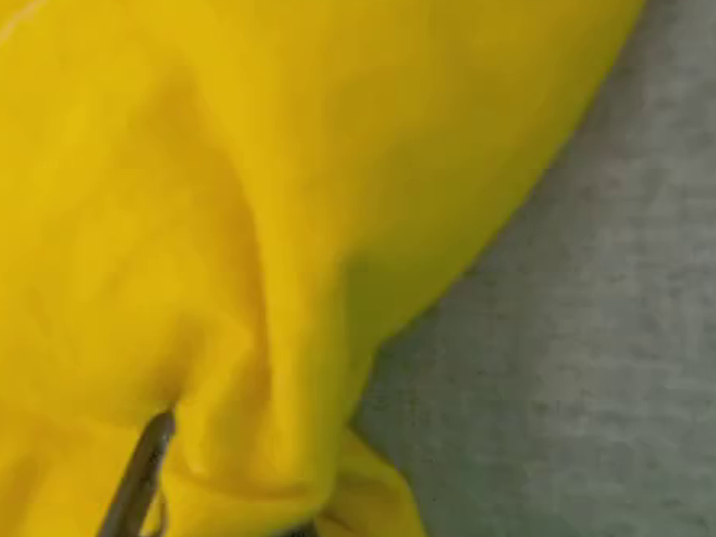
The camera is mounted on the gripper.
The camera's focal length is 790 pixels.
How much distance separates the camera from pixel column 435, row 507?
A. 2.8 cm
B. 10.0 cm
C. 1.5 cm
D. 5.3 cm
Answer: B.
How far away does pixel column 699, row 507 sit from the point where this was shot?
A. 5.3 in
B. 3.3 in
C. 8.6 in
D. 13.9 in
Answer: B.
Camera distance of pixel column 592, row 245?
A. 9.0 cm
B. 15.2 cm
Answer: A.
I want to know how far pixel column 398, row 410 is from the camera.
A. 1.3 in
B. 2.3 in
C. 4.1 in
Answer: C.
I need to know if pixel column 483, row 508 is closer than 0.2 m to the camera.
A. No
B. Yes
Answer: B.
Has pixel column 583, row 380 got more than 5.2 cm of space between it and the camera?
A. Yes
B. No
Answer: A.
